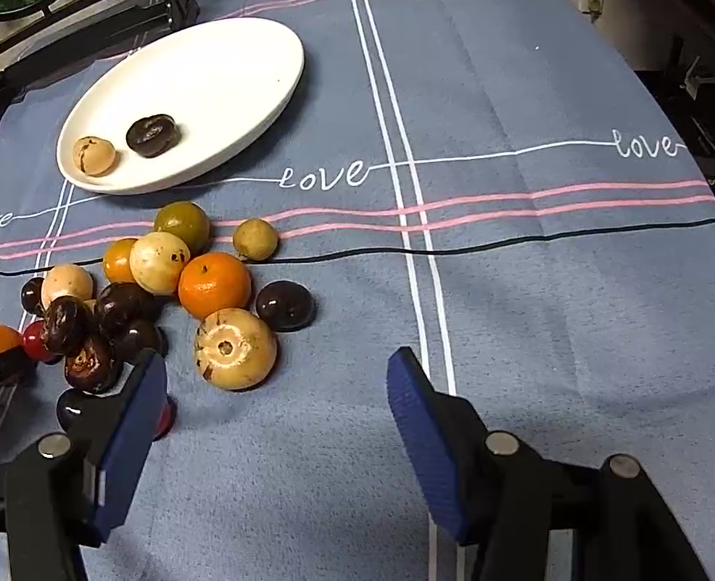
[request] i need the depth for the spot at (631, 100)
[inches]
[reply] It's 11.8 in away.
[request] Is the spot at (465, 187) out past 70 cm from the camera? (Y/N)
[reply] N
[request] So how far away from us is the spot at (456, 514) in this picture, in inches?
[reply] Its depth is about 2.9 in.
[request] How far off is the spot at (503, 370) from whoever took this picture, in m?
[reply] Its depth is about 0.223 m.
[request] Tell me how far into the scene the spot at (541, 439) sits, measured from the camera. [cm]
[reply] Estimated at 20.1 cm.
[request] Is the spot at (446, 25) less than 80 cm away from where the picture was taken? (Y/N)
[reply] Y
